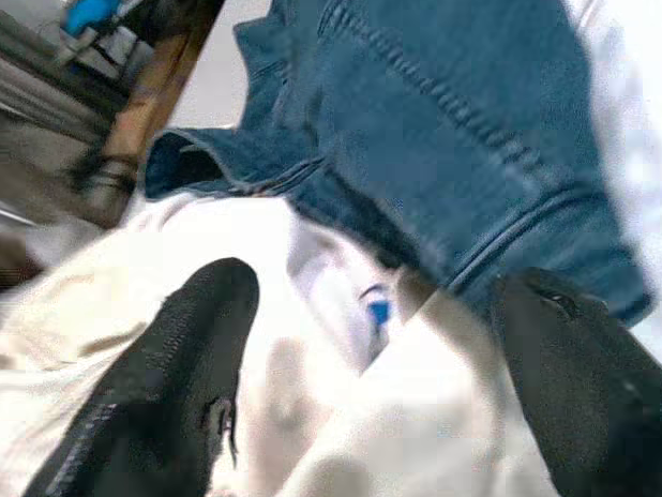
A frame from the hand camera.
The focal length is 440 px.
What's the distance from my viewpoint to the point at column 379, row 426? around 11.9 centimetres
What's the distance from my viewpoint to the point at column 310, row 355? around 14.8 centimetres
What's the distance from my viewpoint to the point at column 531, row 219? around 11.5 centimetres
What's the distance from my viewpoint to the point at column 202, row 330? around 7.2 centimetres
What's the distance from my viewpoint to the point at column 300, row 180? around 22.6 centimetres
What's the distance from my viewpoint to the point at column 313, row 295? around 16.2 centimetres
